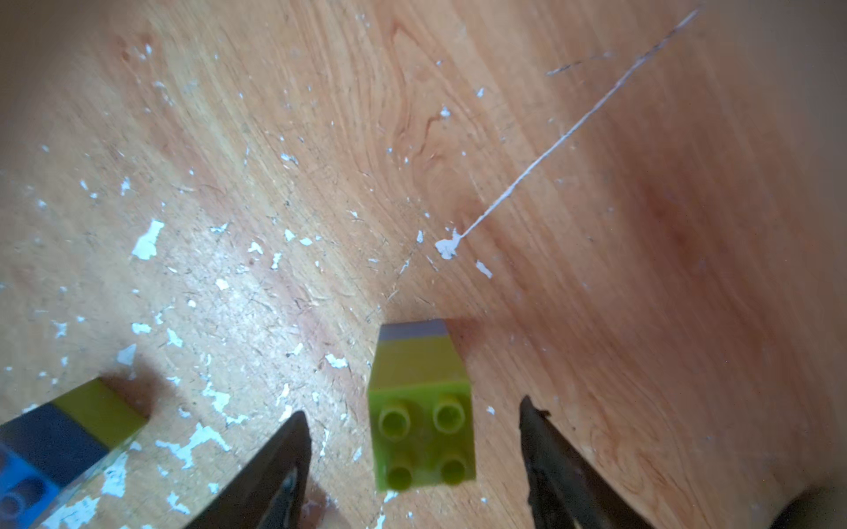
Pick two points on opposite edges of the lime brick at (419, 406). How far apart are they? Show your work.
Real span ≈ 3.1 cm
Endpoints: (368, 410), (472, 402)
Span in pixels = √((472 - 368)² + (410 - 402)²) = 104 px
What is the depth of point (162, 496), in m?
0.152
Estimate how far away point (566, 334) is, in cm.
15.1
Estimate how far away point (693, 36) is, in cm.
13.9
